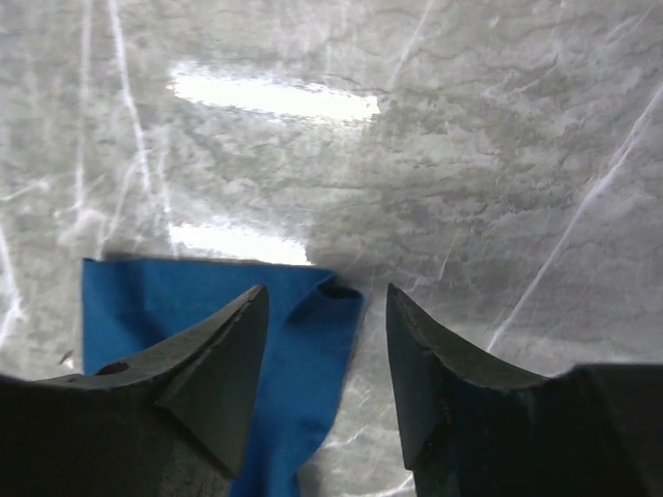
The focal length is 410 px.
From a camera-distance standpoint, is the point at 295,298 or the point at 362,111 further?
the point at 295,298

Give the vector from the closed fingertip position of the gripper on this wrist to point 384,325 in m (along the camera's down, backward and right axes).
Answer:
(0.015, -0.021, 0.024)

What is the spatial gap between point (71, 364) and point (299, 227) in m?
0.170

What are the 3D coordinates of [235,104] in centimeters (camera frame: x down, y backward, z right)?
(-5.5, -15.7, -4.0)

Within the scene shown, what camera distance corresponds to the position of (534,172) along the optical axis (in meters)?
0.137

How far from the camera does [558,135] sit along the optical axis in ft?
0.432

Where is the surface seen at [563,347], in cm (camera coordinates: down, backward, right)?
(3.8, -15.4, 8.5)

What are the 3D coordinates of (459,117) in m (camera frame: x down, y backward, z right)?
(-0.044, -0.138, 0.041)

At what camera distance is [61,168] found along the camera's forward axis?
18.8cm

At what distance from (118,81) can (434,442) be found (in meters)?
0.177

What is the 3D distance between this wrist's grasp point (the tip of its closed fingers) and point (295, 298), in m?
0.030

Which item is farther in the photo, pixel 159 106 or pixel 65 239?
pixel 65 239

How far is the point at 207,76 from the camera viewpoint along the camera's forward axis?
0.156m

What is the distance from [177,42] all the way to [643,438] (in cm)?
17.7

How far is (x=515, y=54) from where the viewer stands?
12.8 centimetres

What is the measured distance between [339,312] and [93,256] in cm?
12.8

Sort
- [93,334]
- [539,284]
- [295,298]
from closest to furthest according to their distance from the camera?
[539,284] < [295,298] < [93,334]

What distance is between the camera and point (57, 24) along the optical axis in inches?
6.51

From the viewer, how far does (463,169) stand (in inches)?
5.62

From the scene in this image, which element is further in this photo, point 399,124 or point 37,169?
point 37,169

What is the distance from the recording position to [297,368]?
187 mm

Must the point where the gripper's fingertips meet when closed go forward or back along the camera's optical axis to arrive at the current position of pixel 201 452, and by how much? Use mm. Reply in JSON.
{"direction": "back", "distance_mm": 69}

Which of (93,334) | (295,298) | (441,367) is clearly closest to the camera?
(441,367)

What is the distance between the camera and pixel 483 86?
0.436ft

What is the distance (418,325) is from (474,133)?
0.238 feet

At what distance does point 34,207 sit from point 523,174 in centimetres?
22.3

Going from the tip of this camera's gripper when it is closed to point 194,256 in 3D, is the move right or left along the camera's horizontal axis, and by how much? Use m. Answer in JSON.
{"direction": "left", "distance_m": 0.061}
